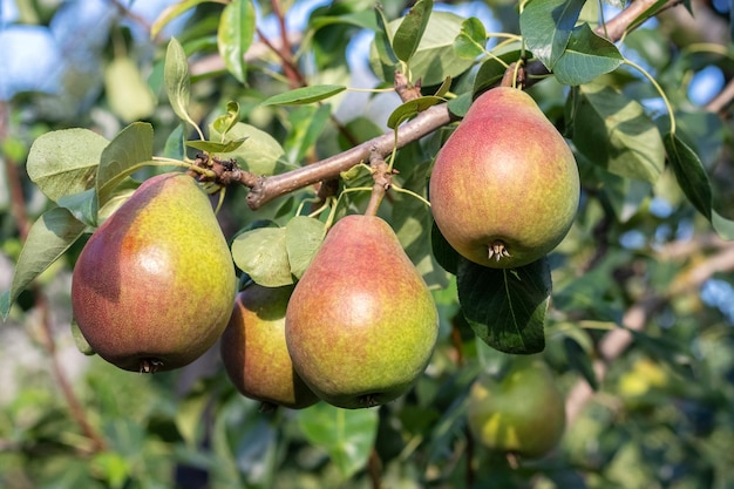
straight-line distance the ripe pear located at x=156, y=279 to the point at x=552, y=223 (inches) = 7.0
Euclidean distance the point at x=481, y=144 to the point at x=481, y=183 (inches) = 0.8
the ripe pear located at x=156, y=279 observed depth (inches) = 22.7
